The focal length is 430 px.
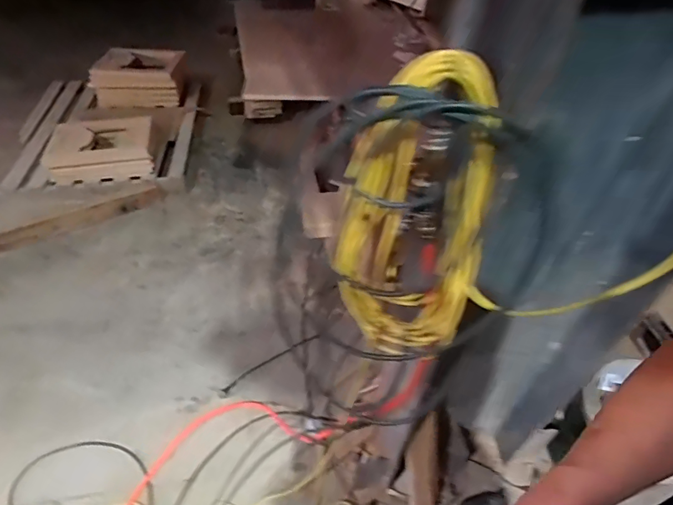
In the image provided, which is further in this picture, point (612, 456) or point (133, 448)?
point (133, 448)

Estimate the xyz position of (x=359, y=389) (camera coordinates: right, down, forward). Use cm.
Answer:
(7.7, 46.5, 146.2)

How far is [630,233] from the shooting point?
2.448 ft

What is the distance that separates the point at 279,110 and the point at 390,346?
2.18m

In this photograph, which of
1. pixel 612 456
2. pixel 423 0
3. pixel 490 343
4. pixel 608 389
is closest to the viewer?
pixel 612 456

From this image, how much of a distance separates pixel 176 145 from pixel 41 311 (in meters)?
1.14

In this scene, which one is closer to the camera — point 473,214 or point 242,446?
point 473,214

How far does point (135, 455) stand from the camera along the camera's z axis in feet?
4.56

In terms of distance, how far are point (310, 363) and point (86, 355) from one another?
0.82 m

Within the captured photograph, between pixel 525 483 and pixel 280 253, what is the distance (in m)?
1.25

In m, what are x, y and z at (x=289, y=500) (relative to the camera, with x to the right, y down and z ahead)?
(-0.138, 0.731, 1.266)

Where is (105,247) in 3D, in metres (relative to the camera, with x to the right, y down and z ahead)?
(-1.025, -0.023, 1.904)

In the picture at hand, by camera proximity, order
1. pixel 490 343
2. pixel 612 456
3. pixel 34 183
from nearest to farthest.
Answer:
pixel 612 456, pixel 490 343, pixel 34 183

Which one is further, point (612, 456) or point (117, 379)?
point (117, 379)

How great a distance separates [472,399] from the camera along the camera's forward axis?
118.3cm

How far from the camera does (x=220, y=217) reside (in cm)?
217.9

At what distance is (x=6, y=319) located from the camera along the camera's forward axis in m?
1.67

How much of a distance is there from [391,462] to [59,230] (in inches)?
71.60

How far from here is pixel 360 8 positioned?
1.89 metres

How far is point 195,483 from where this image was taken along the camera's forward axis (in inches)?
50.48

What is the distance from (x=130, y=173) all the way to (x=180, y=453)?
142.7 cm

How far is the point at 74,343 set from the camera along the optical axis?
5.317ft

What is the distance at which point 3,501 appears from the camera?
1.26m
